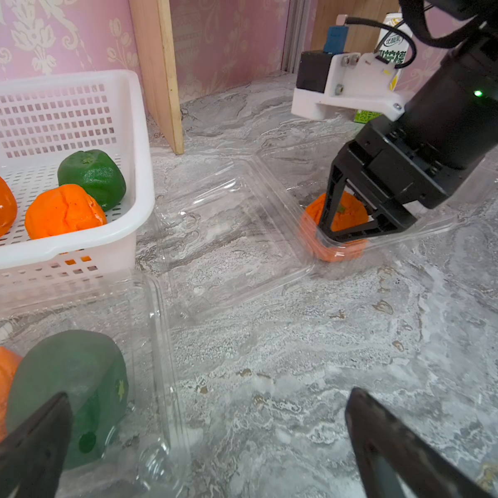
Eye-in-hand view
[request] how far left or right do the fingers have to go to be in line with the green fruit
I need it in cm. Round it. Use a full sentence.
[reply] The left/right gap between the gripper fingers and the green fruit measures 8 centimeters to the left.
[request] What's the camera depth reading for the green fruit in cm? Round it. Use a full sentence.
[reply] The green fruit lies at roughly 16 centimeters from the camera.
